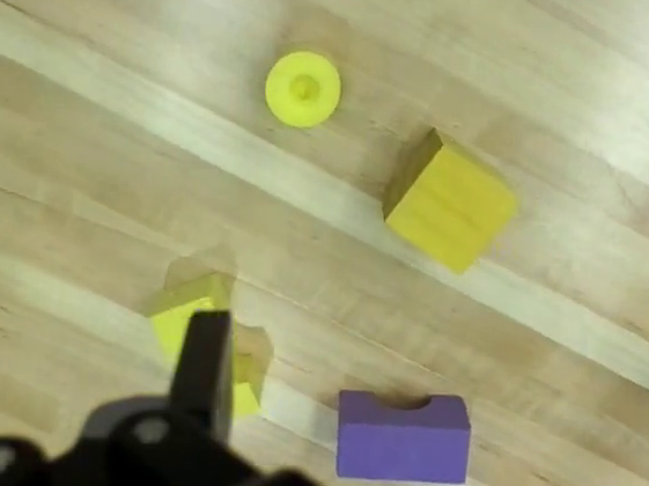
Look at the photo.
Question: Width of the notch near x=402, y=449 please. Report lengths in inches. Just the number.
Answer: 1.7

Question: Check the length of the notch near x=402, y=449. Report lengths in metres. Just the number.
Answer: 0.076

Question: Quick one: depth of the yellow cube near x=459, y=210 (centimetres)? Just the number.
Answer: 42.9

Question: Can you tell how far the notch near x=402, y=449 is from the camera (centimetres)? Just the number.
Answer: 49.0

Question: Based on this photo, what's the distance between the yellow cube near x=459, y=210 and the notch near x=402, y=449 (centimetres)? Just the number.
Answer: 15.0

